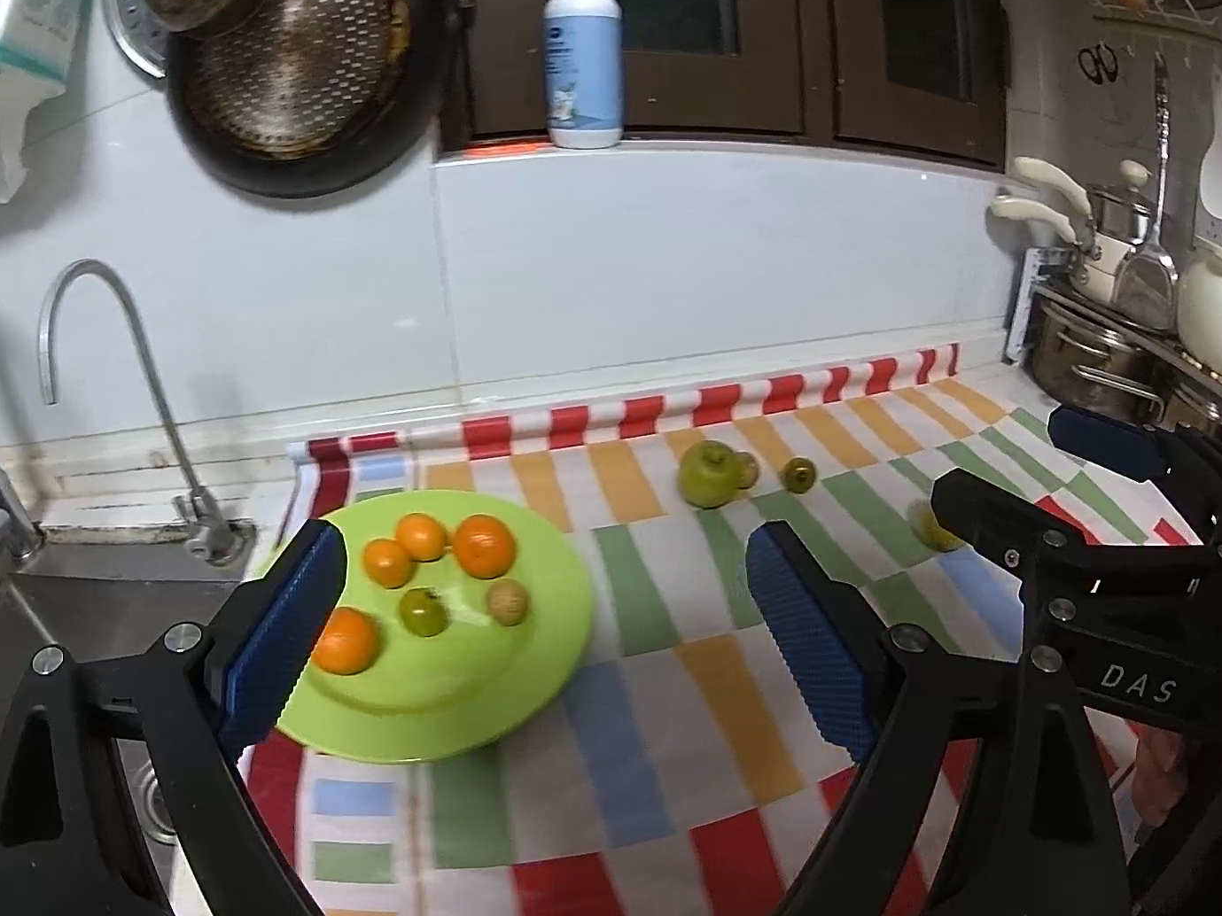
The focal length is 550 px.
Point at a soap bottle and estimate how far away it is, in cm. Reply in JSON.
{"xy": [584, 50], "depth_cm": 36.4}
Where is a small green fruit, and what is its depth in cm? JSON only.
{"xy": [798, 476], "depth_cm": 38.5}
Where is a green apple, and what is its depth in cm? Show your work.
Location: (710, 476)
Endpoints: (710, 440), (710, 508)
Apparent size = 508 - 440 = 68 px
Actual size ~ 4.9 cm
Depth = focal length * actual size / apparent size = 550 * 4.9 / 68 = 39.6 cm
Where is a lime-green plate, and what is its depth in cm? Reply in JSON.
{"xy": [464, 697], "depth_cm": 24.6}
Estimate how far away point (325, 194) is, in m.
0.372
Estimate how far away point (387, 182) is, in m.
0.379
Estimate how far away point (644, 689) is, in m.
0.253
